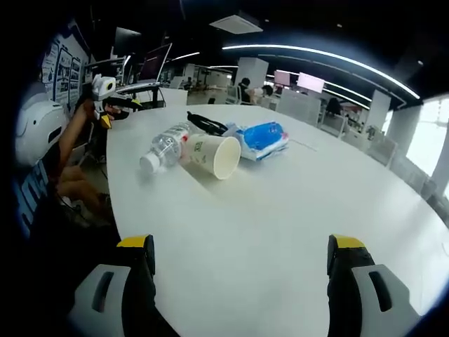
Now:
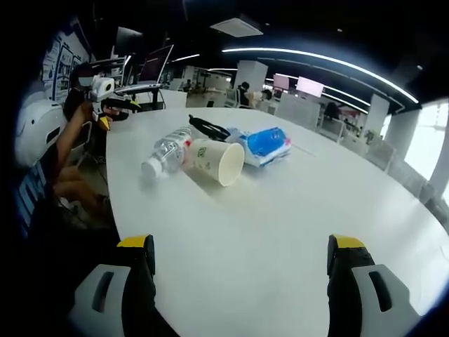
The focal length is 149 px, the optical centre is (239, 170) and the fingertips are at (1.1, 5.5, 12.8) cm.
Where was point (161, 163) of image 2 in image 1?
[159, 158]
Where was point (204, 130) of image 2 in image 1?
[202, 125]
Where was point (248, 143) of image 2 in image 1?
[245, 137]
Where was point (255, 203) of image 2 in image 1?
[251, 197]
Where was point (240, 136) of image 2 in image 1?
[237, 131]
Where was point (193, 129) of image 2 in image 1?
[191, 125]
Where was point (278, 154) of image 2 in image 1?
[275, 147]
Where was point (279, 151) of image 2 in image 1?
[277, 145]
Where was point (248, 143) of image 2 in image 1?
[244, 137]
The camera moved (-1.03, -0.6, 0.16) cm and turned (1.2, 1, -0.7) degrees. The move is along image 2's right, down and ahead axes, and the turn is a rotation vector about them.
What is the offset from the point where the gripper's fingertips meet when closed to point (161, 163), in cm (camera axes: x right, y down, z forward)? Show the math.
Same point in image 1: (159, 158)
Lens distortion: too large to triangulate
Depth by eye ≈ 21.4 cm
Right of the camera ≈ -12.4 cm
Down from the camera ≈ -1.2 cm
Offset = (right, down, depth) - fingertips = (-12.4, -1.2, 21.4) - (1.1, 5.5, 12.8) = (-13.5, -6.7, 8.6) cm
Between the fingers? no
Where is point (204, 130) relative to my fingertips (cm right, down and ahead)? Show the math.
Same point in image 1: (202, 125)
Lens distortion: small
Without the rotation = (202, 125) rotated by (-1.2, -1, 0.7) degrees = (200, 128)
Disparity in x = 200 - 204 = -4 px, too small to triangulate
Depth by eye ≈ 33.1 cm
Right of the camera ≈ -8.2 cm
Down from the camera ≈ -9.4 cm
Offset = (right, down, depth) - fingertips = (-8.2, -9.4, 33.1) - (1.1, 5.5, 12.8) = (-9.3, -14.9, 20.3) cm
Between the fingers? no
